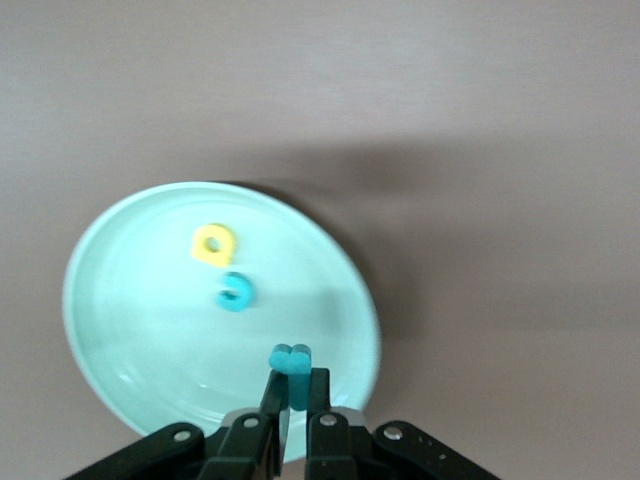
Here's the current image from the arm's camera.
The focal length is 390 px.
**What's the camera depth reading for the green plate at pixel <130, 320>? A rough figure will do.**
10in.

**Say which is nearer to the lens: point <139, 377> or point <477, 125>.**
Point <477, 125>.

**how about point <355, 122>, is it farther than 13in from the camera**
No.

**What is the distance between the camera and point <410, 401>? A rough figure will do.**
11in.

